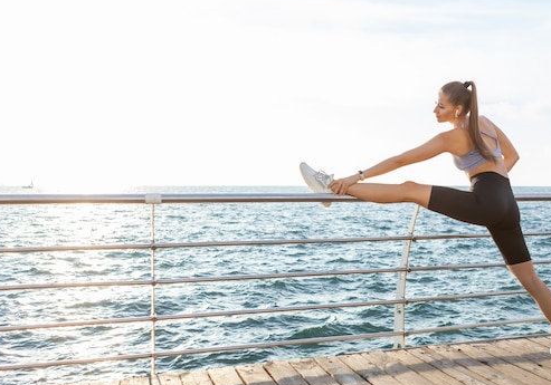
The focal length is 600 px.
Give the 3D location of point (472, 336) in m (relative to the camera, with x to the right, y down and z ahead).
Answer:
(3.39, 2.49, 10.15)

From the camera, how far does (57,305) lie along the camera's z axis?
48.4 feet

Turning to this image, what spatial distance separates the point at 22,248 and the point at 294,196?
1413mm

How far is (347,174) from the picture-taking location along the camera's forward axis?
3.32 meters

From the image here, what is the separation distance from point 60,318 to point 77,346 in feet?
8.43

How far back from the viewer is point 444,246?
25137mm

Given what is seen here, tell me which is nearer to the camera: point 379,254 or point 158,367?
point 158,367

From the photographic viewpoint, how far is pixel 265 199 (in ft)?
10.7

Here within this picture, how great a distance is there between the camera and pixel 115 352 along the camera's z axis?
1019cm

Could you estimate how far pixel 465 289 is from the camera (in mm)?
14055

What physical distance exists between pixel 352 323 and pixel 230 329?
2.20 metres

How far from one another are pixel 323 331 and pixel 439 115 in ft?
24.8

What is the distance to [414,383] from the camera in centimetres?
311

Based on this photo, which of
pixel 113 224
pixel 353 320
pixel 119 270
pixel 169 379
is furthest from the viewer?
pixel 113 224

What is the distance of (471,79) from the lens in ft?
11.1

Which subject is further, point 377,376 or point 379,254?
point 379,254

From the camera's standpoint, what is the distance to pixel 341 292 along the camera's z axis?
13599 millimetres

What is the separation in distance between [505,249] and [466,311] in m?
8.92

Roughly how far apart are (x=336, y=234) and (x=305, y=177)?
26.0m

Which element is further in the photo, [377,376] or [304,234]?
[304,234]

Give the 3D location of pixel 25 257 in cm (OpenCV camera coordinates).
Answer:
(-1018, 264, 2471)

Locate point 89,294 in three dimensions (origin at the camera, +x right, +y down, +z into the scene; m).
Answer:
(-5.00, 2.75, 16.31)

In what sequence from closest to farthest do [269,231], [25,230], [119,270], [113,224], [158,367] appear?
[158,367] → [119,270] → [269,231] → [25,230] → [113,224]
